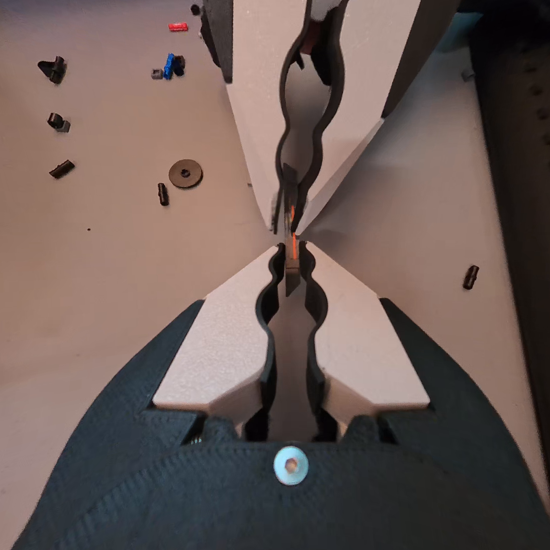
distance camera to the spot at pixel (245, 169) (inches)	8.2
estimated depth of the spot at pixel (534, 456) (inches)	5.7
lens-to-spot at pixel (543, 280) distance (inches)	6.2
extra depth of the spot at pixel (21, 78) over the spot at pixel (292, 399) (inches)	3.1
